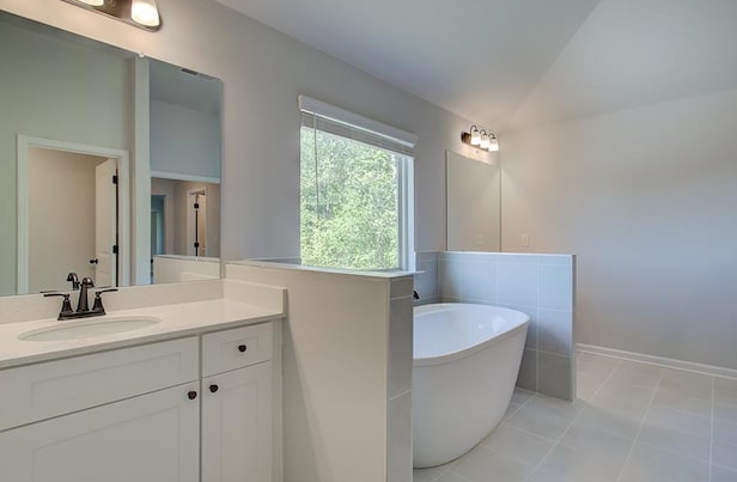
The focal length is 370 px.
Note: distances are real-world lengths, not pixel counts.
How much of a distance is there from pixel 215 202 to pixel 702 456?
2.81m

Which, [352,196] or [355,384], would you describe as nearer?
[355,384]

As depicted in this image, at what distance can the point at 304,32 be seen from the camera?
2134 mm

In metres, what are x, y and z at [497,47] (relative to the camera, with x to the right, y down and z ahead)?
(0.93, -1.40, 2.64)

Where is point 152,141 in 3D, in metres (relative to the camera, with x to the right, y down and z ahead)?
(-1.00, -0.46, 1.71)

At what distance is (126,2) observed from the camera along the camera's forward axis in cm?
158

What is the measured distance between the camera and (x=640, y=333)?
326cm

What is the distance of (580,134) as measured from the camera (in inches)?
138

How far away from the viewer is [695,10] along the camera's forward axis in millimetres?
2323

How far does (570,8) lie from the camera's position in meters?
2.43

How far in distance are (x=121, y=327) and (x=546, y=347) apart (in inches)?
101

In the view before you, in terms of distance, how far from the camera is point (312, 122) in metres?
2.26

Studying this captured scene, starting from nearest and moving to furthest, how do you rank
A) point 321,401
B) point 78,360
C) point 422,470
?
1. point 78,360
2. point 321,401
3. point 422,470

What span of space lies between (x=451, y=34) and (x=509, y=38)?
0.47 metres

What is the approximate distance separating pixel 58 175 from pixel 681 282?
4.20 m

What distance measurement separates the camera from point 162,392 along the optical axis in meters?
1.26

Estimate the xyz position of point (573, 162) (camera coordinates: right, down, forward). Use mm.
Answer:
(2003, -770, 3562)

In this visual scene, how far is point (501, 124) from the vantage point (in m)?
3.90

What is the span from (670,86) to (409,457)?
3.45 meters

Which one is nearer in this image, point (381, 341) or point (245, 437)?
point (381, 341)

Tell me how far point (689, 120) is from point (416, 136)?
226cm

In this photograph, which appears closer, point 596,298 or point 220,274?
point 220,274

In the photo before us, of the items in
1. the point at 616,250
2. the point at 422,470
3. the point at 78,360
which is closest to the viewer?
the point at 78,360
